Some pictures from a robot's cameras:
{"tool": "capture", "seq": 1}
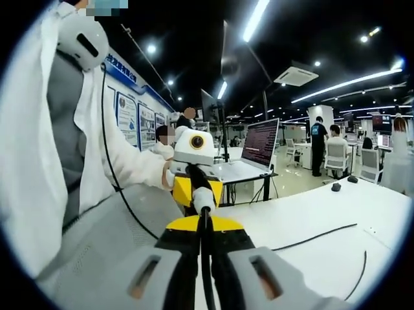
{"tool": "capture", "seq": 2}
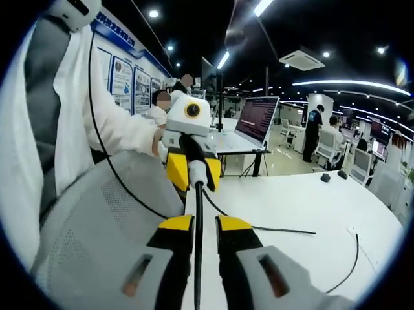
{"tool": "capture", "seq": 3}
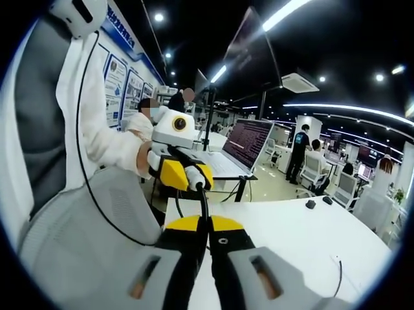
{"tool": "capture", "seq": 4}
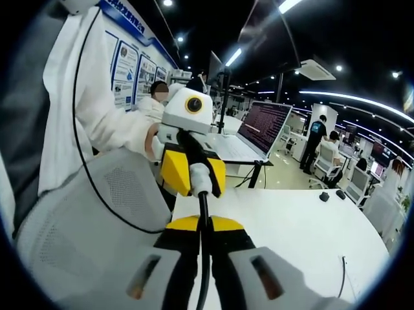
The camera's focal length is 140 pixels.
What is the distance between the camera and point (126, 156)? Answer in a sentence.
Point (126, 156) is at a depth of 0.25 m.
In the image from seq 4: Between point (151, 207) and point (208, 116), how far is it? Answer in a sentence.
Point (208, 116) and point (151, 207) are 0.25 m apart.
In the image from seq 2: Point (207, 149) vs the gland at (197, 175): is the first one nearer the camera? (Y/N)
N
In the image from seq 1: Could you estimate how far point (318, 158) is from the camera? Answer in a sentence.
The depth at point (318, 158) is 2.57 m.
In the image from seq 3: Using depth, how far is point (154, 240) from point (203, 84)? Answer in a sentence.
As the crow flies, point (154, 240) to point (203, 84) is 1.51 m.
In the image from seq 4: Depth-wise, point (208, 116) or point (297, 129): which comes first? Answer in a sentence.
From the camera's viewpoint, the closer of point (208, 116) and point (297, 129) is point (208, 116).
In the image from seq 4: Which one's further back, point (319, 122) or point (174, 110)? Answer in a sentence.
Between point (319, 122) and point (174, 110), the more distant from the lens is point (319, 122).
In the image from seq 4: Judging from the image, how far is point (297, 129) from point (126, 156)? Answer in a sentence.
The direct distance between point (297, 129) and point (126, 156) works out to 6.05 m.
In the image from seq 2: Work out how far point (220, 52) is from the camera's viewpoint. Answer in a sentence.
Point (220, 52) lies at roughly 3.09 m from the camera.
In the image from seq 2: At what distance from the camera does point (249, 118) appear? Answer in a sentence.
The distance from the camera to point (249, 118) is 0.72 m.
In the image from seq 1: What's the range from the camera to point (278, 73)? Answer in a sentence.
The range from the camera to point (278, 73) is 2.43 m.
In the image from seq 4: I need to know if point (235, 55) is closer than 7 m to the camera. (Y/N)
Y
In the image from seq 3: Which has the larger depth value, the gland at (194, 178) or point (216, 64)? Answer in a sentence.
Between point (216, 64) and the gland at (194, 178), the one that lies farther from the camera is point (216, 64).
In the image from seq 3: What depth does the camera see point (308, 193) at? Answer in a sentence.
Relative to the camera, point (308, 193) sits at a depth of 2.28 m.
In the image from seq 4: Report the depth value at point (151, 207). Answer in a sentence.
Measured from the camera, point (151, 207) is 0.30 m away.
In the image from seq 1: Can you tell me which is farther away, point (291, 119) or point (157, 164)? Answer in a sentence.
Comparing point (291, 119) with point (157, 164), the object at greater depth is point (291, 119).
